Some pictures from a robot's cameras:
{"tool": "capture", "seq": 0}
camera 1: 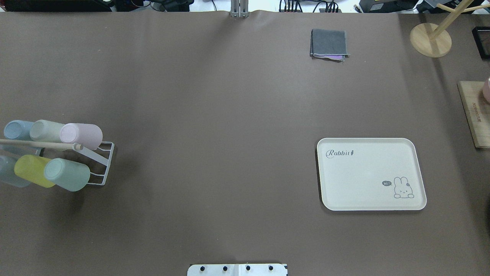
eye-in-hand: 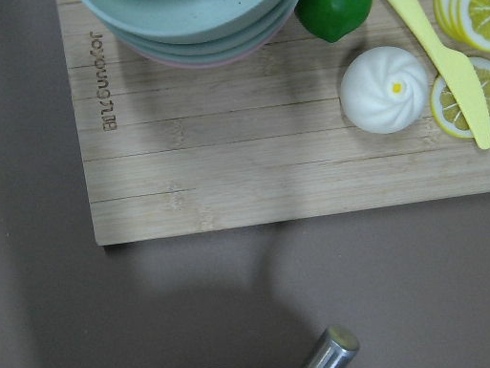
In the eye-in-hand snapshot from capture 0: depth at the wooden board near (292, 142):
0.33 m
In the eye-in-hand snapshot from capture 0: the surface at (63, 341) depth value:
0.35 m
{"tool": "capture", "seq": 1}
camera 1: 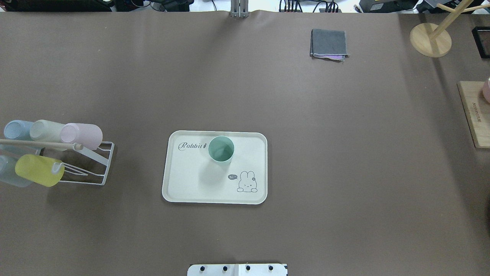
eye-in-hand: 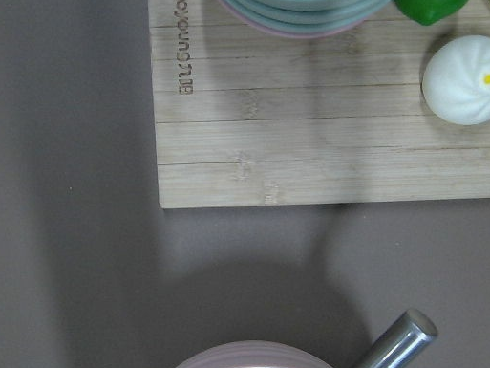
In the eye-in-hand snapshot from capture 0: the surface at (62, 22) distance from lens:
0.31 m
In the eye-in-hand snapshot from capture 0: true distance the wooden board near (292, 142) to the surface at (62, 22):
0.19 m
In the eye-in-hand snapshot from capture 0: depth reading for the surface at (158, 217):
0.33 m
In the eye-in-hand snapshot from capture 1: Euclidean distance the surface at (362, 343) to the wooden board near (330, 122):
0.18 m
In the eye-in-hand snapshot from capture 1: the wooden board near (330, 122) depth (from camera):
0.32 m
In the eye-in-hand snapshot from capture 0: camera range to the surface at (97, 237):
0.33 m
